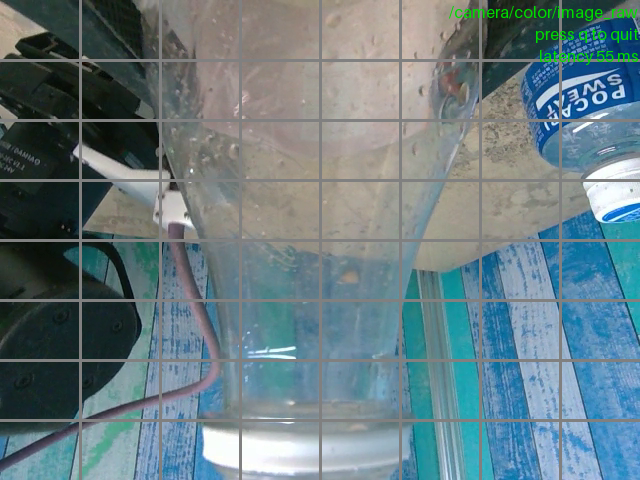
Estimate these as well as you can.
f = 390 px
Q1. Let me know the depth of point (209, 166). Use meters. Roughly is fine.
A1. 0.07 m

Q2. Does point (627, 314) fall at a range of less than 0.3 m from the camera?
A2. nope

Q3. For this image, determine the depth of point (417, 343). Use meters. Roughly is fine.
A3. 0.82 m

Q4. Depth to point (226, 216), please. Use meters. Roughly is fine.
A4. 0.07 m

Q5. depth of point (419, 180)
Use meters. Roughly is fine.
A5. 0.07 m

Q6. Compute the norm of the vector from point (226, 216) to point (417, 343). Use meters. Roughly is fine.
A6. 0.82 m

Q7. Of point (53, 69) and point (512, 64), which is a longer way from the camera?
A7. point (53, 69)

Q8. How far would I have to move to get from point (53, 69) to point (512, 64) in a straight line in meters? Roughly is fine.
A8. 0.22 m

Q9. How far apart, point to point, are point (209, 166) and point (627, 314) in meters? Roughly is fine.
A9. 0.63 m

